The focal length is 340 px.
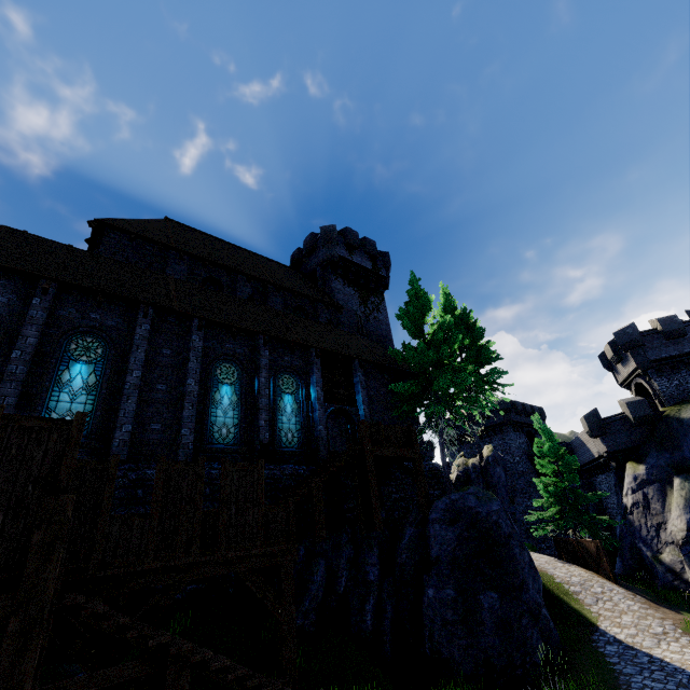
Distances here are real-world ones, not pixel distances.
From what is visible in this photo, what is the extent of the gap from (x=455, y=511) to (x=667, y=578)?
17.2 metres

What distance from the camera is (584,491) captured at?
36438 mm

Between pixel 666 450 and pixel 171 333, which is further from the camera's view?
pixel 666 450

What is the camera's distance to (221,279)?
20.6m

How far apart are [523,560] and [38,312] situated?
19707mm

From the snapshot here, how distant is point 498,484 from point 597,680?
863 centimetres

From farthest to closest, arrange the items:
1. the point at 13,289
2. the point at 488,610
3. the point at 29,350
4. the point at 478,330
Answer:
1. the point at 478,330
2. the point at 488,610
3. the point at 13,289
4. the point at 29,350

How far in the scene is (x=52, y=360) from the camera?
36.7ft

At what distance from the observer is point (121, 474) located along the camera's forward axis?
10.6m

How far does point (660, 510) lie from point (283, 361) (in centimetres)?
2571

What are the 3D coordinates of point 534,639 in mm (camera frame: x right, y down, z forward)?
(6825, 10637, 12445)

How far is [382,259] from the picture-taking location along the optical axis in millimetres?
32688

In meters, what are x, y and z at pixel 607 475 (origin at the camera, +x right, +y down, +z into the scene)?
(23.38, 11.66, 30.72)

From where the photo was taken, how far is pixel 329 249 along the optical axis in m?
28.5

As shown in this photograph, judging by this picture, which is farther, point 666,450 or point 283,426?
point 666,450

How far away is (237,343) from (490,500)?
12.8m

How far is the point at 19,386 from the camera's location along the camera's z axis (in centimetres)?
1009

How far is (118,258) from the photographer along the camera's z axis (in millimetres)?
17219

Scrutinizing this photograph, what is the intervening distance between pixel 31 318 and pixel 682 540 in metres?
33.1

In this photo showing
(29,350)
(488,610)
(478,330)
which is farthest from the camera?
(478,330)

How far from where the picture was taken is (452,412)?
18.3 metres

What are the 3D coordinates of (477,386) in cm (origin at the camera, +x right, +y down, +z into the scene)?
(903, 284, 2358)

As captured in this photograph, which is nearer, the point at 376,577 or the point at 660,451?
the point at 376,577
